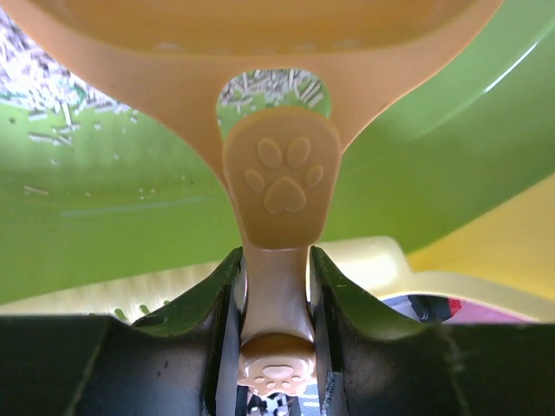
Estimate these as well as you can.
The surface at (x=541, y=242) is at a depth of 11.3cm.
The actual distance between the surface at (x=408, y=319) and the surface at (x=22, y=104) is close to 16.1cm.
Depth comparison of the surface at (x=22, y=104) and the surface at (x=223, y=50): the farther is the surface at (x=22, y=104).
Going straight from the surface at (x=407, y=247) to the surface at (x=223, y=50) covers 13.7cm.
The depth at the surface at (x=191, y=45) is 7.7cm.
The depth at the surface at (x=212, y=289) is 9.5cm.
The depth of the surface at (x=408, y=319) is 7.6cm.
